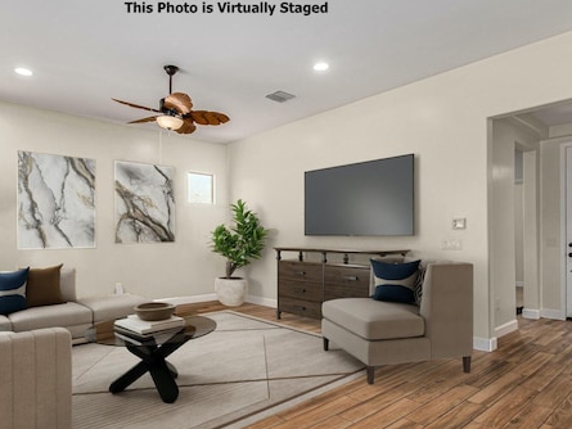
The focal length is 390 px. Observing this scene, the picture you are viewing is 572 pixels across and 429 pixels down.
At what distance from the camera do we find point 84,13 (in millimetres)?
2783

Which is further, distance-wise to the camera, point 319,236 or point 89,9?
point 319,236

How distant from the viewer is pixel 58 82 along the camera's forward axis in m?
4.03

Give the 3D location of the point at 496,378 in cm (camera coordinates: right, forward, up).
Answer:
(165, 310, -129)

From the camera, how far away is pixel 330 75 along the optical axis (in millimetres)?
4050

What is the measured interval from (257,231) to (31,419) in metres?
4.31

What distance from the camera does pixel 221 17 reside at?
9.53 ft

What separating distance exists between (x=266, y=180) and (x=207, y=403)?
403cm

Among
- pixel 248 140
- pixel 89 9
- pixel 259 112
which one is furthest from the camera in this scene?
pixel 248 140

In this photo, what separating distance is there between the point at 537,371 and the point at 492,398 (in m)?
0.84

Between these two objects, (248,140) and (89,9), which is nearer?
(89,9)

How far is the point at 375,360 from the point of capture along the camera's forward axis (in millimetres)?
2932

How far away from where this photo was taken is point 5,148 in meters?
4.52

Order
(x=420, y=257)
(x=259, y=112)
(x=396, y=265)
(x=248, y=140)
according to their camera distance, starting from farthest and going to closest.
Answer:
(x=248, y=140), (x=259, y=112), (x=420, y=257), (x=396, y=265)

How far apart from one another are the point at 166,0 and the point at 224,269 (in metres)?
4.64

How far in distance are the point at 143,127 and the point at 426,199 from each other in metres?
4.11

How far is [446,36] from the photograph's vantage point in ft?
10.9

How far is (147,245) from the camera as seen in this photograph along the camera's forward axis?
18.7ft

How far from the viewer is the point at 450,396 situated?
8.97 feet

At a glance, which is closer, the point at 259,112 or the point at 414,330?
the point at 414,330

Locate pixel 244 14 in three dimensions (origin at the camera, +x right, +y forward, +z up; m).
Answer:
(-0.31, 2.88, 1.47)

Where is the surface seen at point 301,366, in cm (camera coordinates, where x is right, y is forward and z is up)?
(13, 326, -130)

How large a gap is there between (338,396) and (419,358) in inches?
30.8
